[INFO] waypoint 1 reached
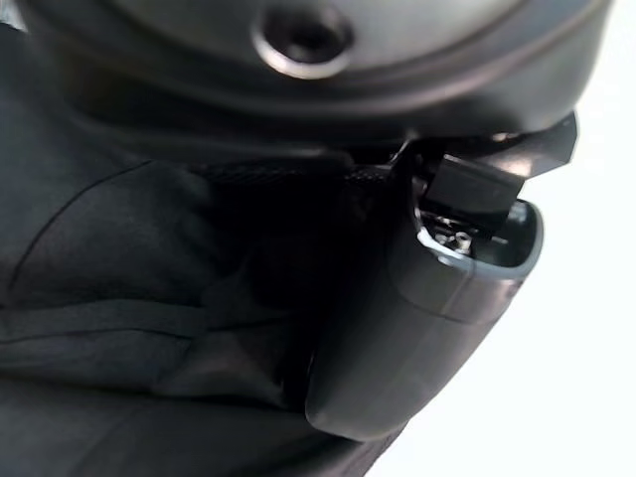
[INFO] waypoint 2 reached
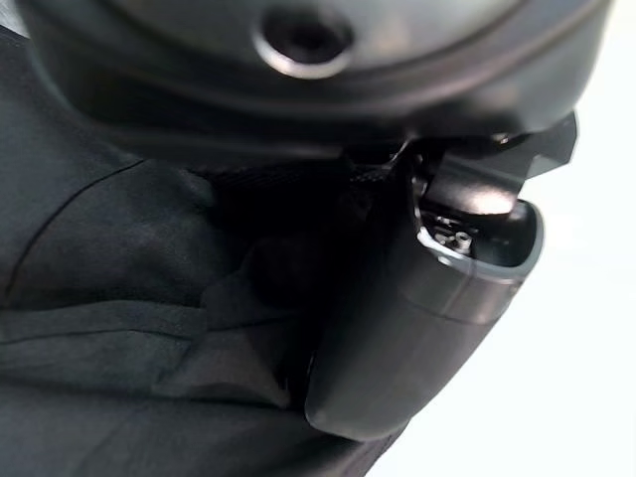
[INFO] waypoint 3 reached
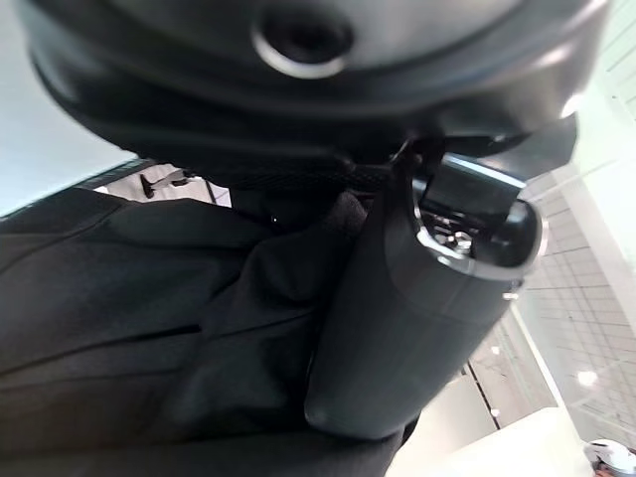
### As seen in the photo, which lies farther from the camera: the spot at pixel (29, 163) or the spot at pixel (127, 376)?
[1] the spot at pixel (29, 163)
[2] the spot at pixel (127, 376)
[1]

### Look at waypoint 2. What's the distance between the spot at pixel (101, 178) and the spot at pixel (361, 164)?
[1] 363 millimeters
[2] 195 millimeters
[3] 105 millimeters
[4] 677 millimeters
[3]

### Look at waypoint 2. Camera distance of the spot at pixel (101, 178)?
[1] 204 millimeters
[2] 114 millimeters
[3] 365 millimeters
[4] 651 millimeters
[2]

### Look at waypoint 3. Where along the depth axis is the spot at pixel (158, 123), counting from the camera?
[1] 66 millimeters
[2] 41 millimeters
[1]

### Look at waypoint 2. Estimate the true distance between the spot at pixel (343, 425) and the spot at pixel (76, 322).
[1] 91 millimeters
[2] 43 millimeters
[1]

